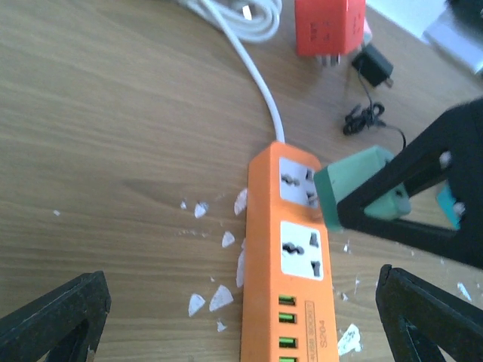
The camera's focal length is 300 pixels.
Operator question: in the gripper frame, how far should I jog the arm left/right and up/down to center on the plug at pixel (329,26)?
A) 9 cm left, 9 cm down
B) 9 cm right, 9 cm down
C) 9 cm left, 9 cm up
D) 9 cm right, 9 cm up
D) 9 cm right, 9 cm up
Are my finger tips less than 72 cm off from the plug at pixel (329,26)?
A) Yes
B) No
A) Yes
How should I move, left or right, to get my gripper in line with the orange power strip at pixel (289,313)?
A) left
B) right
B) right
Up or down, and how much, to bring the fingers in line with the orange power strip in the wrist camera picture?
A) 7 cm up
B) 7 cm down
B) 7 cm down
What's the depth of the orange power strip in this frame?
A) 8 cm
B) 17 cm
B) 17 cm
